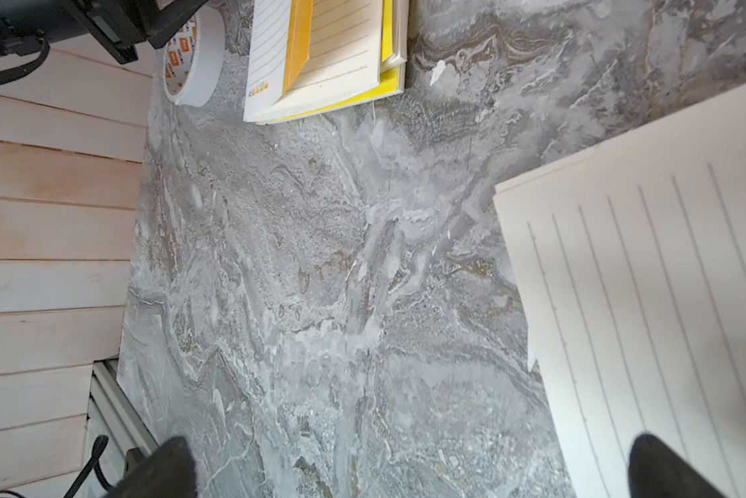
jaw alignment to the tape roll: left 0.208 m, up 0.024 m
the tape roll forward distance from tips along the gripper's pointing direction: 0.367 m
